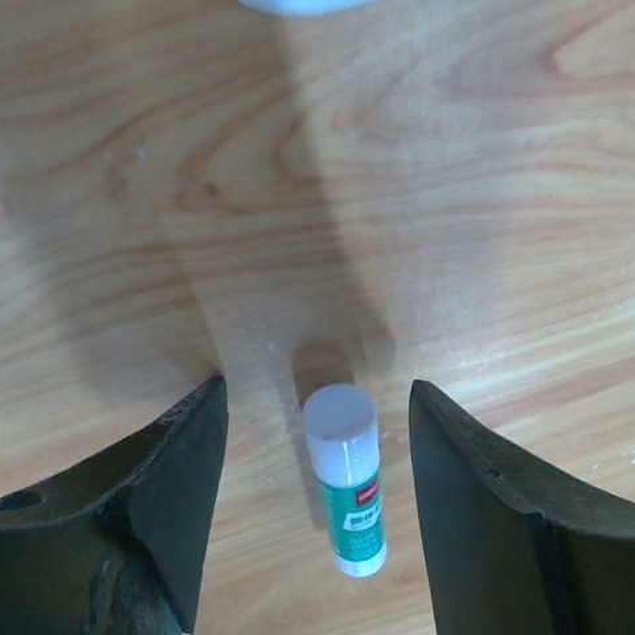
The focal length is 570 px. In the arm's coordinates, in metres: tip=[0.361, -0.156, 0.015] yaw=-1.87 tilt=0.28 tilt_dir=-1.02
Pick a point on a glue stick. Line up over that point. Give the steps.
Glue stick: at (341, 422)
Where the gripper would land: (312, 372)
Error right in the picture ≈ 0.005 m
Error up in the picture ≈ -0.007 m
Picture right, in the arm's axes = (cos(yaw), sin(yaw)) = (cos(-1.87), sin(-1.87)) = (-0.295, -0.956)
Picture up, in the arm's axes = (-sin(yaw), cos(yaw)) = (0.956, -0.295)
Move = error right * picture right + error up * picture up = 0.005 * (-0.295, -0.956) + (-0.007) * (0.956, -0.295) = (-0.008, -0.003) m
Goal = tip + move = (0.361, -0.156) + (-0.008, -0.003) = (0.353, -0.159) m
Length of the move = sqrt((-0.008)^2 + (-0.003)^2) = 0.009 m
Lined up already (within 0.02 m)? 0.009 < 0.02, so yes
